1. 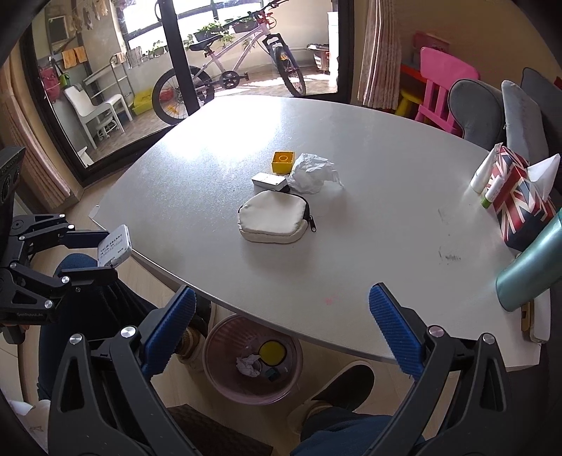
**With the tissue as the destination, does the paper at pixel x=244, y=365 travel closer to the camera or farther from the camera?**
closer

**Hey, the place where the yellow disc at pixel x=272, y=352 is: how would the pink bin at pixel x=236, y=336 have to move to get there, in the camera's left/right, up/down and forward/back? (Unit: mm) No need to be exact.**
right by 89 mm, then down by 68 mm, then forward by 33 mm

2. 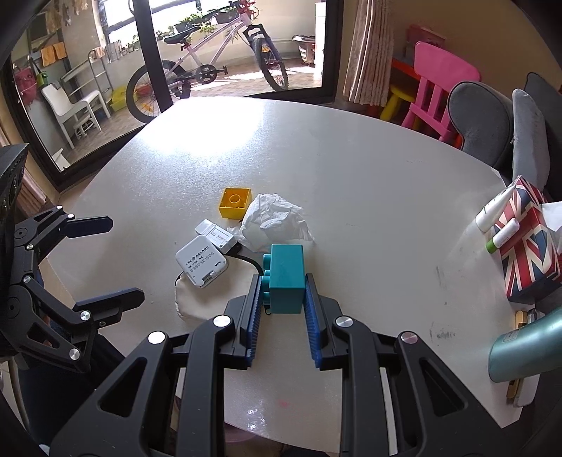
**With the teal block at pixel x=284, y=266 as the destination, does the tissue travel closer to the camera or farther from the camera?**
closer

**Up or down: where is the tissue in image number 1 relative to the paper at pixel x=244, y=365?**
up

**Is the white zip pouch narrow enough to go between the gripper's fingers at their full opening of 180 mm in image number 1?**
yes

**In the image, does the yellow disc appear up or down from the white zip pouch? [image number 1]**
down

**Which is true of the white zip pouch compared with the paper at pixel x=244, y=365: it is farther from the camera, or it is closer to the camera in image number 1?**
closer

